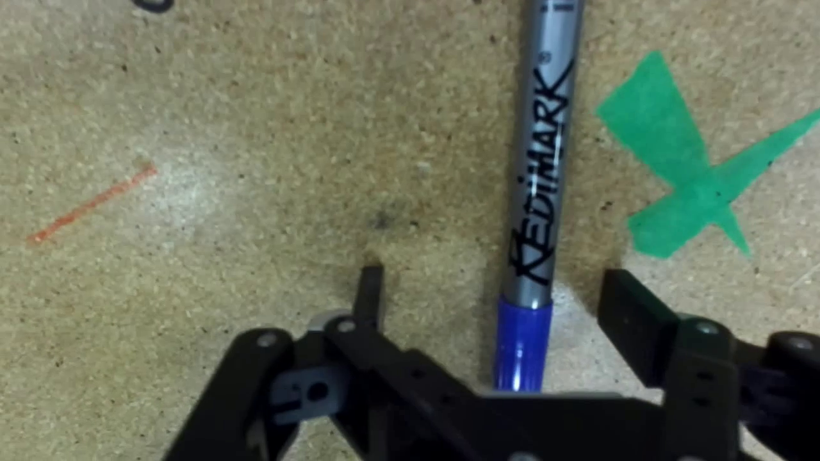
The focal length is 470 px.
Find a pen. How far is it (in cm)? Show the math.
Position in the image: (536, 187)
Endpoints: (510, 192), (561, 197)
Size in pixels = √((561 - 510)² + (197 - 192)²) = 51 px
Actual size ≈ 1.4 cm
Depth = focal length × actual size / size in pixels = 470 × 1.4 / 51 = 12.9 cm
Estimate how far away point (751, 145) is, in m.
0.142
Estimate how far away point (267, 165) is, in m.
0.142
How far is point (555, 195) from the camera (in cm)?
13.1
